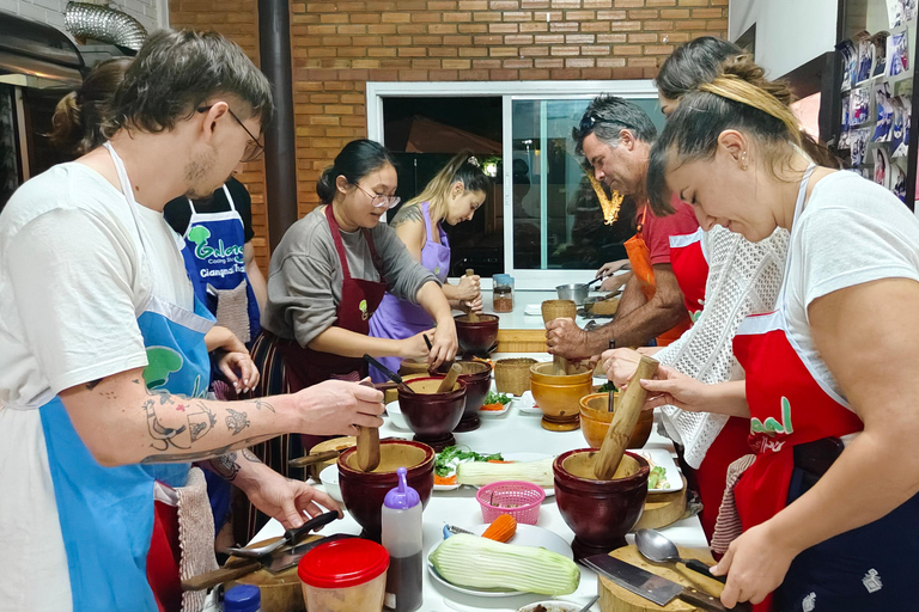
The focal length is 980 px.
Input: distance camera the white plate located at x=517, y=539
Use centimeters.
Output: 150.0 centimeters.
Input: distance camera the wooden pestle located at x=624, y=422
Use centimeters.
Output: 148.1 centimeters.
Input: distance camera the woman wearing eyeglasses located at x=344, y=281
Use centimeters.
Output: 267.6 centimeters.
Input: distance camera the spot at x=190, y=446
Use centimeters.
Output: 131.5 centimeters.
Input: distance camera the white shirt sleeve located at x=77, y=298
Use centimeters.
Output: 122.3 centimeters.
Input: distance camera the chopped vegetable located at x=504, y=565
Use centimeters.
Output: 136.8 centimeters.
